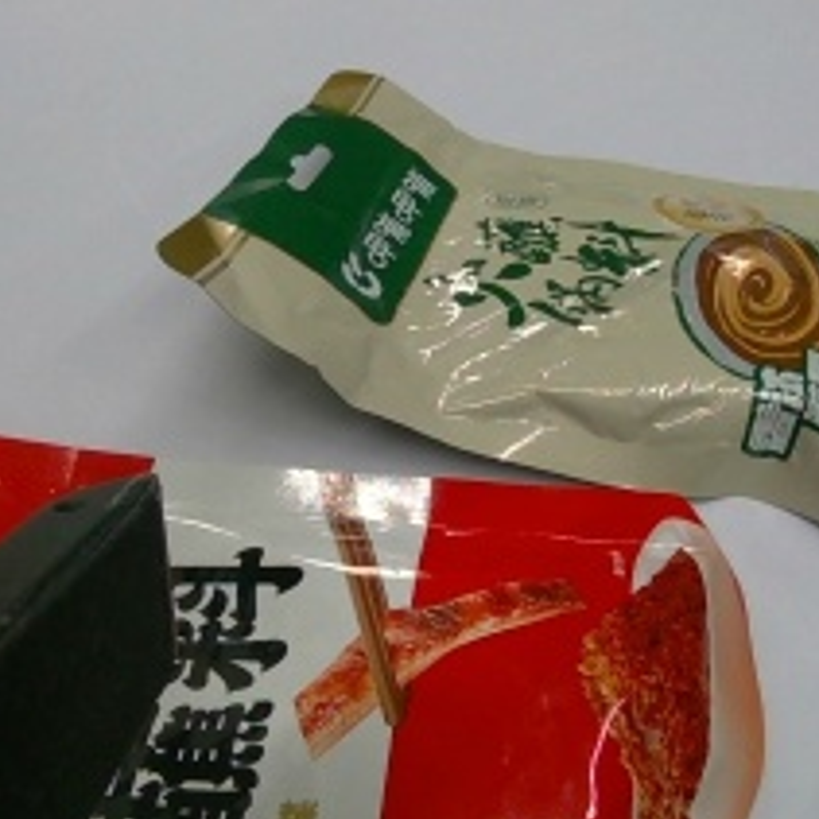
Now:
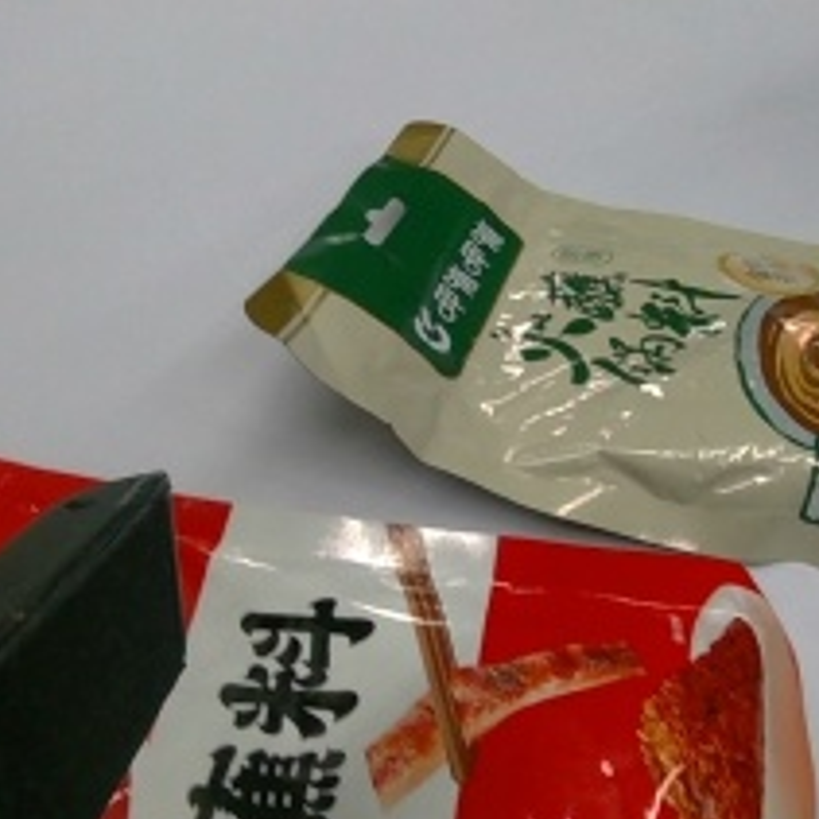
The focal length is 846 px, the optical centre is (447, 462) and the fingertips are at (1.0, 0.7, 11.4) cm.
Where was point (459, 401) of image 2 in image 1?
[392, 347]
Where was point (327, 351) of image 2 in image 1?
[249, 294]
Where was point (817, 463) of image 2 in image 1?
[756, 394]
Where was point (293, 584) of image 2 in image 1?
[218, 536]
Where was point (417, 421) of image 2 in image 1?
[346, 365]
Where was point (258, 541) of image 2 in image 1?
[182, 495]
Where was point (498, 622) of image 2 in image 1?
[433, 565]
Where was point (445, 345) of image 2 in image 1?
[376, 290]
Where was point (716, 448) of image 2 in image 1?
[655, 384]
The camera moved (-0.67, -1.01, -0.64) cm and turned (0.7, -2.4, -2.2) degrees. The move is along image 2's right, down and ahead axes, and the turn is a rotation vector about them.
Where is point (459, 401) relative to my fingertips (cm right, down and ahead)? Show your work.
In image 1: (392, 347)
Lens distortion: small
Without the rotation = (392, 347) rotated by (-0.7, 2.4, 2.2) degrees = (432, 356)
Parallax in y = 356 − 401 = -45 px
Pixels from centre = 356 − 462 = -106 px
Depth = (focal length × move down − pixels from centre × move ahead) ÷ parallax = (846 × (-1.01) − (-106) × (-0.64)) ÷ (-45) = (-854.46 − 67.84) ÷ (-45) = -922.3 ÷ (-45) = 20.5 cm
Right of the camera = (x − centre x) × depth ÷ focal length = (459 − 447) × 20.5 ÷ 846 = 0.3 cm
Down from the camera = (y − centre y) × depth ÷ focal length = (401 − 462) × 20.5 ÷ 846 = -1.5 cm
Offset = (right, down, depth) − fingertips = (0.3, -1.5, 20.5) − (1.0, 0.7, 11.4) = (-0.7, -2.2, 9.1) cm
Would the fingertips close on that exact spot? no
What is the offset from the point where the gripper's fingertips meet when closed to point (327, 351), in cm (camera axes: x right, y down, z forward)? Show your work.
In image 1: (249, 294)
Lens distortion: small
Without the rotation = (249, 294) rotated by (-0.7, 2.4, 2.2) degrees = (293, 299)
Parallax in y = 299 − 351 = -52 px
Pixels from centre = 299 − 462 = -163 px
Depth = (focal length × move down − pixels from centre × move ahead) ÷ parallax = (846 × (-1.01) − (-163) × (-0.64)) ÷ (-52) = (-854.46 − 104.32) ÷ (-52) = -958.78 ÷ (-52) = 18.4 cm
Right of the camera = (x − centre x) × depth ÷ focal length = (327 − 447) × 18.4 ÷ 846 = -2.6 cm
Down from the camera = (y − centre y) × depth ÷ focal length = (351 − 462) × 18.4 ÷ 846 = -2.4 cm
Offset = (right, down, depth) − fingertips = (-2.6, -2.4, 18.4) − (1.0, 0.7, 11.4) = (-3.6, -3.1, 7.0) cm
Would the fingertips close on that exact spot? no
